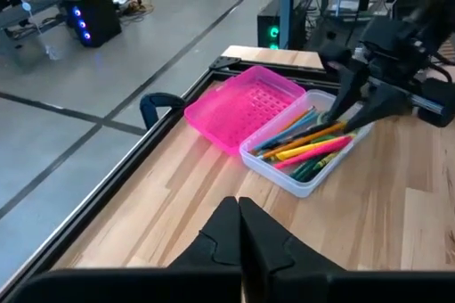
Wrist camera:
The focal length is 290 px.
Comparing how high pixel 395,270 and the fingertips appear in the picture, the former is lower.
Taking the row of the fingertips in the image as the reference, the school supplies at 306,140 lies above it.
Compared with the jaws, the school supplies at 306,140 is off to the right.
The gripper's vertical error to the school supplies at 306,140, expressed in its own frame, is 2.8in down.
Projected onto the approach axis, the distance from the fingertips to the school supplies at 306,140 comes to 14.3in.
